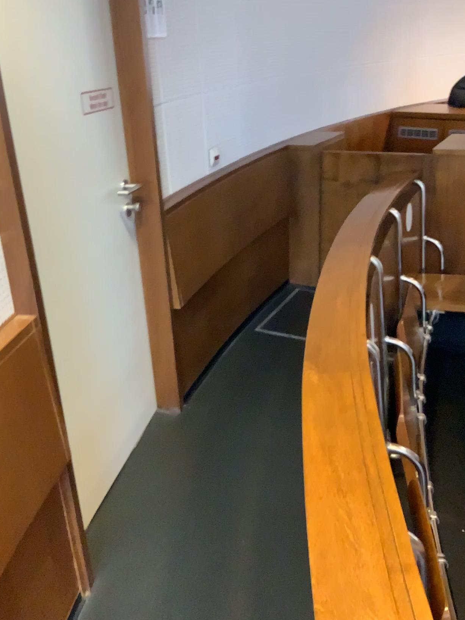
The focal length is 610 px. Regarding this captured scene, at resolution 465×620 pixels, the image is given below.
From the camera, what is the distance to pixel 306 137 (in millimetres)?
3906

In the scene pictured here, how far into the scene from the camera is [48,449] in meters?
1.49

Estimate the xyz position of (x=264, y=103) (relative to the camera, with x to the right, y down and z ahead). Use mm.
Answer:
(177, -1150, 3363)

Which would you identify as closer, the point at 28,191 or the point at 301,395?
the point at 301,395

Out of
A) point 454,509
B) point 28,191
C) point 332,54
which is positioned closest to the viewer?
point 28,191

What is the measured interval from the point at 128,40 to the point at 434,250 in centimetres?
196

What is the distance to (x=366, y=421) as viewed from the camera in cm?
118

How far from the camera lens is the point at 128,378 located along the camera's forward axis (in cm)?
234

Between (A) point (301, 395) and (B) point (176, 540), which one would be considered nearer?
(A) point (301, 395)

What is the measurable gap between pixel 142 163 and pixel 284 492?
1.26 meters

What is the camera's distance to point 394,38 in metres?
4.81

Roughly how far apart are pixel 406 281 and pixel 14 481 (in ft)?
5.55

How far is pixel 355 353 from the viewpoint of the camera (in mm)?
1433

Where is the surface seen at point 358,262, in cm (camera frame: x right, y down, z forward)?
(40, -15, 194)

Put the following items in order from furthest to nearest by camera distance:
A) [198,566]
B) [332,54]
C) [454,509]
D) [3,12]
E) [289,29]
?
[332,54] > [289,29] > [454,509] > [198,566] > [3,12]

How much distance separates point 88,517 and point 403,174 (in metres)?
2.29

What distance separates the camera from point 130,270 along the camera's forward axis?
230 cm

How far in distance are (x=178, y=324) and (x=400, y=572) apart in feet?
6.04

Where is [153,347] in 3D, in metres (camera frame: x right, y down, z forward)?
(-0.33, 0.15, 2.52)

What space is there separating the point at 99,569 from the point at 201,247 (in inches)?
54.5

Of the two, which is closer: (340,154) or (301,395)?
(301,395)

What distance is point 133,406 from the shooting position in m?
2.42

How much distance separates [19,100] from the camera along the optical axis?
4.95ft
